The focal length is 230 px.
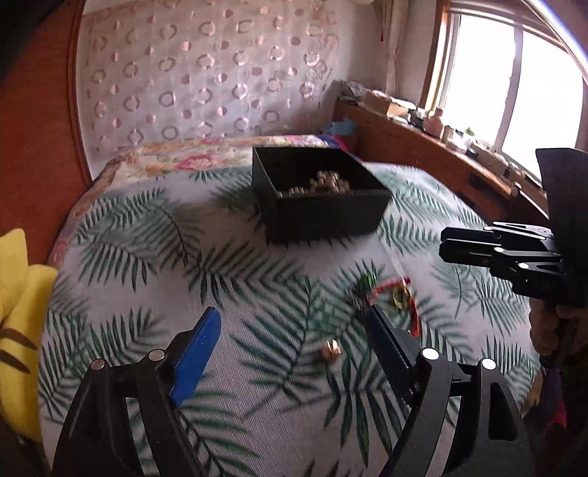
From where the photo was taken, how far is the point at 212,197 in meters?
0.270

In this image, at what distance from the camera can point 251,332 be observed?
154mm

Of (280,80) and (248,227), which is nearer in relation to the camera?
(248,227)

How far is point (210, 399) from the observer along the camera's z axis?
0.115 m

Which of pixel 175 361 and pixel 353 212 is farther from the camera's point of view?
pixel 353 212

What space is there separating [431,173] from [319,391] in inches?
60.68

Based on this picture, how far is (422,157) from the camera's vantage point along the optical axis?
4.147ft

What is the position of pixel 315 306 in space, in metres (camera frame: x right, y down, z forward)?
(0.017, 0.046, 0.178)

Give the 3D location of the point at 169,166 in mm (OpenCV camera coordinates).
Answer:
(-615, -414, 942)

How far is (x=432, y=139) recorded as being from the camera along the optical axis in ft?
3.898

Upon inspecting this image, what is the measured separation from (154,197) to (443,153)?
1509 mm

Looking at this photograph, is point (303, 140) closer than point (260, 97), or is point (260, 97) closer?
point (303, 140)

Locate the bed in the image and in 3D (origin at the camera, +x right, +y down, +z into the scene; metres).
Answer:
[257,294], at (-0.029, 0.036, 0.179)

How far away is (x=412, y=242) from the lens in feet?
0.835

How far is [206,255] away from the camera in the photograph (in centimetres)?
20.1

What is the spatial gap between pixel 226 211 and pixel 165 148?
1192mm

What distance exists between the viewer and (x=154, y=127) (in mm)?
1478

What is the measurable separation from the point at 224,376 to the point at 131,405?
7.5 centimetres
